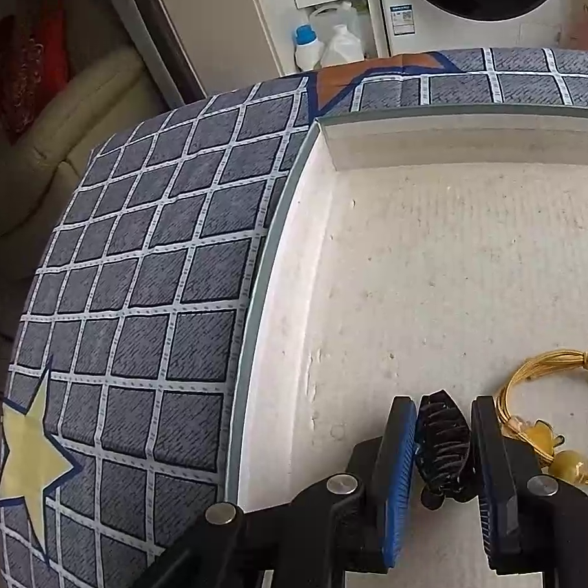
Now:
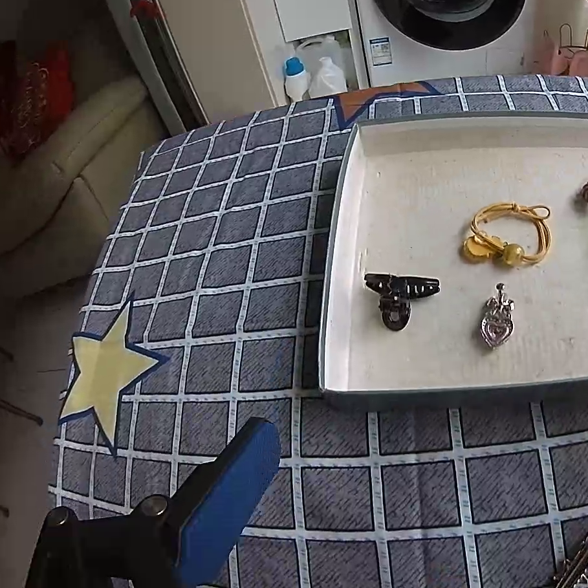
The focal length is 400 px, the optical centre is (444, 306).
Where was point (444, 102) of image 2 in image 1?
[466, 84]
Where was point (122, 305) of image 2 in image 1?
[42, 373]
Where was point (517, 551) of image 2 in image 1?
out of view
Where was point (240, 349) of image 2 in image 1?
[152, 484]
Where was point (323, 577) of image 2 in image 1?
out of view
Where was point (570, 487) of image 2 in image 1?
out of view
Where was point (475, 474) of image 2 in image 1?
out of view
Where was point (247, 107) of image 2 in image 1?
[250, 79]
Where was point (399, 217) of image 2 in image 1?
[376, 290]
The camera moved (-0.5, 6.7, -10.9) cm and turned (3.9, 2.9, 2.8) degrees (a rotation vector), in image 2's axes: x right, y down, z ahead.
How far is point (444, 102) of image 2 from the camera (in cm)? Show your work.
Same point in image 1: (466, 84)
Lens distortion: too large to triangulate
Depth by eye ~ 33.9 cm
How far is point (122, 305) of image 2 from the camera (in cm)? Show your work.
Same point in image 1: (42, 373)
Lens distortion: too large to triangulate
Depth by eye ~ 24.7 cm
